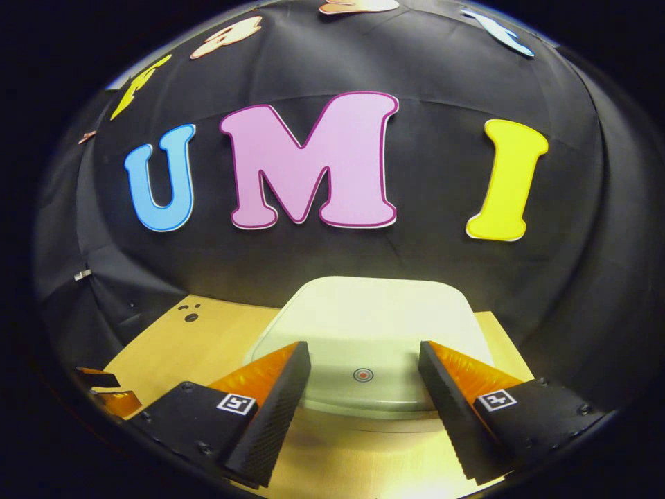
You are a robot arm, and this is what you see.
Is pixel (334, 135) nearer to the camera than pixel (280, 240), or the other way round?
pixel (334, 135)
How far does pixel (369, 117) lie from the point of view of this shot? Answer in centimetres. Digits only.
31.4
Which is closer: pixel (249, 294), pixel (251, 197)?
pixel (251, 197)
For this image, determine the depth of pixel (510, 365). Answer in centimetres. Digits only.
31.8
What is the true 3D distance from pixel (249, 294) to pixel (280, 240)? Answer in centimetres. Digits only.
26.3
